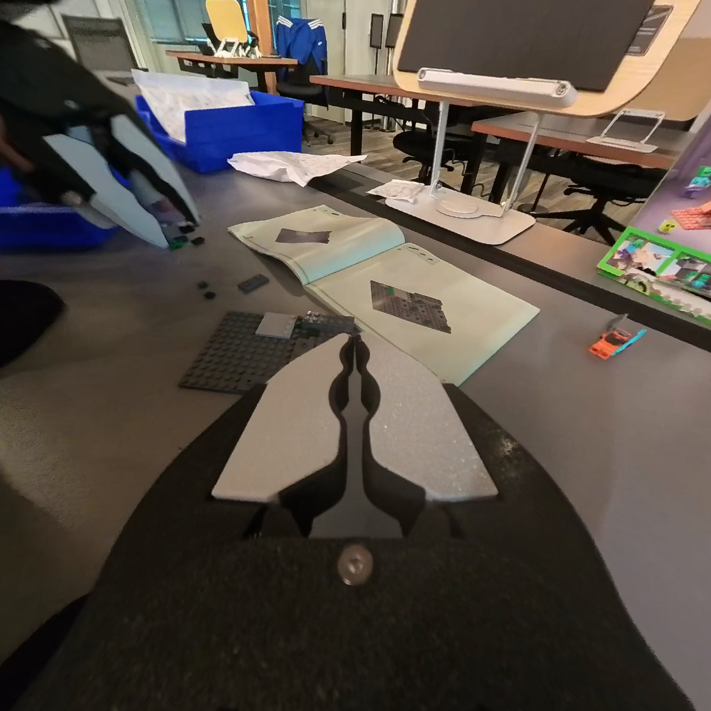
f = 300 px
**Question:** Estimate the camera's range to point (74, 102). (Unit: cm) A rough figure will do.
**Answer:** 22

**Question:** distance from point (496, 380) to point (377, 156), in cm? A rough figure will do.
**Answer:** 414

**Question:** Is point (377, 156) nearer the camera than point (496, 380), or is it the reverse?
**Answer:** point (496, 380)

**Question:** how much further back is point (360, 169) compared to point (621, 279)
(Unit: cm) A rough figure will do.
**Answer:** 31

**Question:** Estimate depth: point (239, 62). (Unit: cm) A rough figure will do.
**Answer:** 249

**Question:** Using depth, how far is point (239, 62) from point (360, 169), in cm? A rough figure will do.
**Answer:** 288

